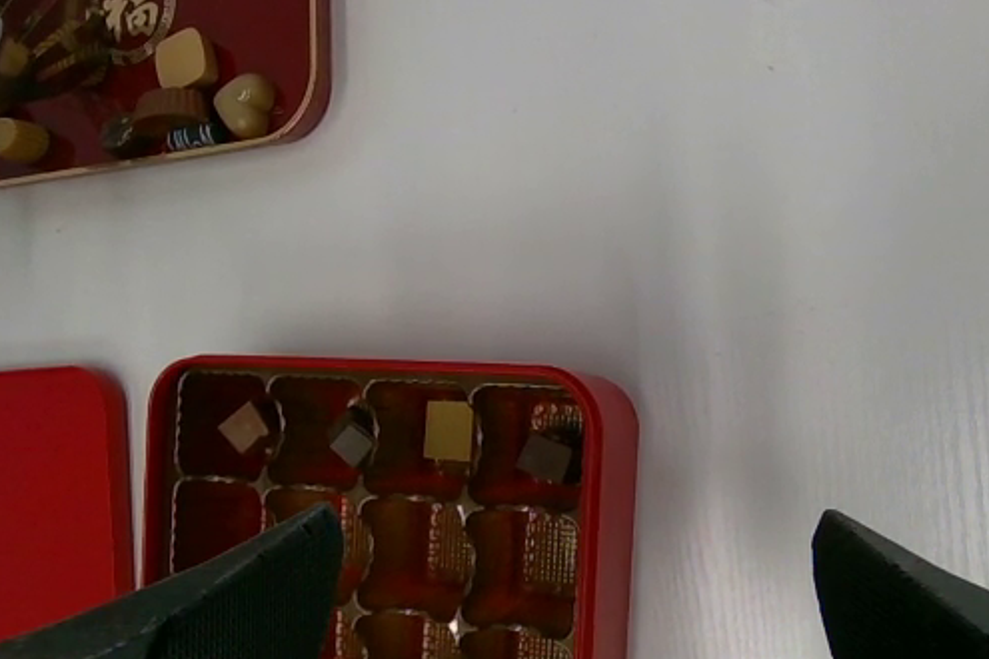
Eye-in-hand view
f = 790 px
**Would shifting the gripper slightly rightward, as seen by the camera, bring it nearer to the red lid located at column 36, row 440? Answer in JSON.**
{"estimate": "no"}

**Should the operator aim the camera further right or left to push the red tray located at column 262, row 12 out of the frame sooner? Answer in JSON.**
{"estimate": "right"}

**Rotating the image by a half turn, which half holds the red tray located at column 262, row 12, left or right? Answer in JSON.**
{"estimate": "right"}

